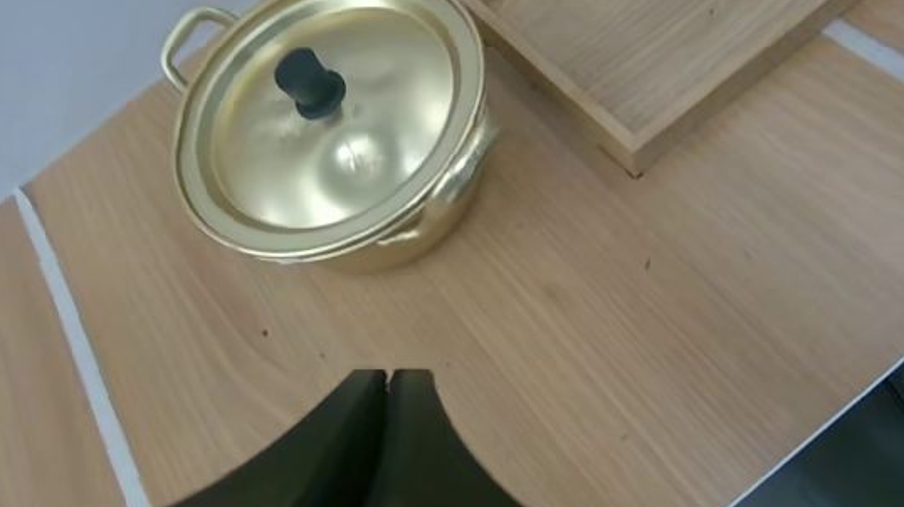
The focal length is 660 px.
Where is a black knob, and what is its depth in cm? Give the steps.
Position in the image: (313, 81)
Endpoints: (282, 58), (334, 110)
Size in the image = √((334 - 282)² + (110 - 58)²) = 74 px
Physical size ≈ 3.0 cm
Distance from the camera = focal length · physical size / size in the image = 660 · 3.0 / 74 = 26.8 cm
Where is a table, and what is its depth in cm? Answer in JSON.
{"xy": [583, 319], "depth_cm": 29.4}
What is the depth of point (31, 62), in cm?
42.8
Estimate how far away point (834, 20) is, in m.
0.312
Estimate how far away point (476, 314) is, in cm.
30.6
